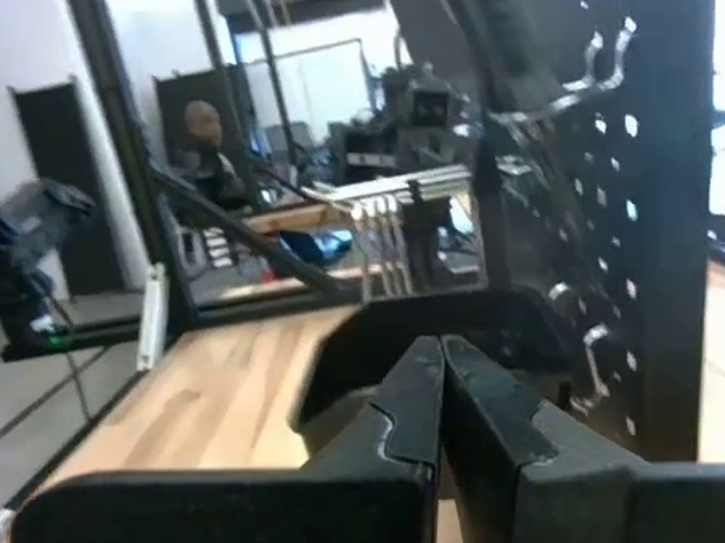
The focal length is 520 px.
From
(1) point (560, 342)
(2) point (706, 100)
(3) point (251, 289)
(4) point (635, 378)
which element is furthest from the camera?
(3) point (251, 289)

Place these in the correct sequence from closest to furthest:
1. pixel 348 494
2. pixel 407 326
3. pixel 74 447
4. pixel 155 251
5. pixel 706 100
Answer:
pixel 348 494 < pixel 706 100 < pixel 407 326 < pixel 74 447 < pixel 155 251

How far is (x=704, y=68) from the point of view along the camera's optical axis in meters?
0.127

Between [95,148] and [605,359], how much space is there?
433.6 cm

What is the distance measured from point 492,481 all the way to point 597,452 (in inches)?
0.57

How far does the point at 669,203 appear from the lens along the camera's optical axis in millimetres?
136

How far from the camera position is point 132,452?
0.493 metres

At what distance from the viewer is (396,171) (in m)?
0.549

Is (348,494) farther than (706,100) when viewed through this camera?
No

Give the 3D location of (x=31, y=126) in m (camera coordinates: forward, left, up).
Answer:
(3.974, 2.394, 1.057)

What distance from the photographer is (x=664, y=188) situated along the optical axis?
0.447ft

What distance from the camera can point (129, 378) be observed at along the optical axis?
0.674m

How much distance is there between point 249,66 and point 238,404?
367.3cm

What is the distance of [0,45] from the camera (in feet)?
13.082

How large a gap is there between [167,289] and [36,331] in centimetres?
21.3

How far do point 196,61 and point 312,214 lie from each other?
2.493m

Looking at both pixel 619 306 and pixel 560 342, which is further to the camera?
pixel 560 342

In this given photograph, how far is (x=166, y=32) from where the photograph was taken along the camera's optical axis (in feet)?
12.690

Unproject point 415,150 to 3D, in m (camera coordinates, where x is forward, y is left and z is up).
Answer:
(0.538, -0.055, 0.125)

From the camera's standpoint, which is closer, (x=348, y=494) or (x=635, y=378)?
(x=348, y=494)

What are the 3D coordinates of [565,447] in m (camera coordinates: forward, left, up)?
(0.061, -0.025, -0.021)

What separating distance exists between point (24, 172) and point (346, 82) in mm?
2553

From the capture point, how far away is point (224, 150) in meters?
2.265
